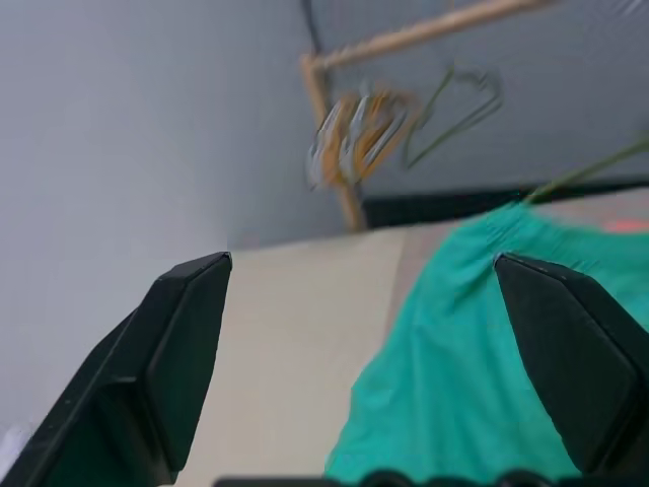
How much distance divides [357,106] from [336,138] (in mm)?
73

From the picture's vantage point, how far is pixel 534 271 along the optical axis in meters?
0.090

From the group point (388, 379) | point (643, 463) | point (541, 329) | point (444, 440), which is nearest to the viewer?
point (643, 463)

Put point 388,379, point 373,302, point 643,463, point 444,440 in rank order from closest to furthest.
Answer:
point 643,463, point 444,440, point 388,379, point 373,302

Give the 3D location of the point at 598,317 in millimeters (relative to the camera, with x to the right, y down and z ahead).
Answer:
(50, 13, 71)

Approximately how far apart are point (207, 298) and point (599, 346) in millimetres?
76

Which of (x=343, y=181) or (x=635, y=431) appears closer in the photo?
(x=635, y=431)

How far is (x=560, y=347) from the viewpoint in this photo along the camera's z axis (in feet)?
0.261

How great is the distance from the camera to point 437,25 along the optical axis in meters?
0.599

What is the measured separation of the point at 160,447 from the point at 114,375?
0.058 feet

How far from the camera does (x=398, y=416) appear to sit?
36.4 centimetres

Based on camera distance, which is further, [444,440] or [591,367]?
[444,440]

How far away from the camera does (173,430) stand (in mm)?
70

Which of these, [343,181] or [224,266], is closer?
[224,266]

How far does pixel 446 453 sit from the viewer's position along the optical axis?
311 mm

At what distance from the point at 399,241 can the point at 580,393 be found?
0.630 meters

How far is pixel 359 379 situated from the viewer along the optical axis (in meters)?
0.422

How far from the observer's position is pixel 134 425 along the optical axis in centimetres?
6.4

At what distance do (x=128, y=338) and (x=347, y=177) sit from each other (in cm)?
57.5

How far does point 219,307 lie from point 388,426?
0.313m

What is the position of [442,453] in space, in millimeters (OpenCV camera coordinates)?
(94, 166, 311)

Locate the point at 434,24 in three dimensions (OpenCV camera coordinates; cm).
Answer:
(16.9, -33.3, 59.8)

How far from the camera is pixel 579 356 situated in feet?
0.242
